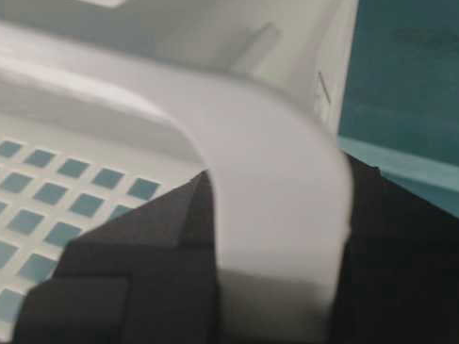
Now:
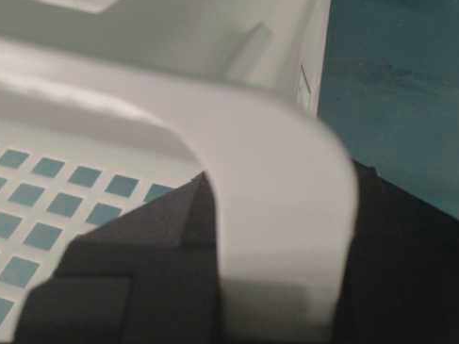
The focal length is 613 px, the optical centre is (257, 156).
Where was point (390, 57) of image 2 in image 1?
[454, 25]
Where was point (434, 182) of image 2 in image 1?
out of view
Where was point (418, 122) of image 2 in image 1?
out of view
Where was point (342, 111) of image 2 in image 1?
[408, 73]
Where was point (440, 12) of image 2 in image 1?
out of view
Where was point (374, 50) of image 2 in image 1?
[440, 18]
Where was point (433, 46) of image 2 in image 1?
out of view
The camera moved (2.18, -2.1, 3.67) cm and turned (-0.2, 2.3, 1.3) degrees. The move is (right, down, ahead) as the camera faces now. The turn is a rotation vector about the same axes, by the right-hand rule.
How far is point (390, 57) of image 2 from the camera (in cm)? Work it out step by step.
Same point in image 1: (454, 25)
Lens distortion: small
Without the rotation = (454, 25) rotated by (0.2, -2.3, -1.3) degrees = (424, 20)
Shift in y = 20 - 57 = -37 px
Pixels from centre = 20 - 156 = -136 px
Depth = (focal length × move down - pixels from centre × move ahead) / shift = (613 × (-2.1) - (-136) × 3.67) / (-37) = (-1287.3 - (-499.12)) / (-37) = -788.18 / (-37) = 21.3 cm
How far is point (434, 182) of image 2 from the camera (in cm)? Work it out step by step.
Same point in image 1: out of view, so can't triangulate
Estimated depth ≈ 23.1 cm
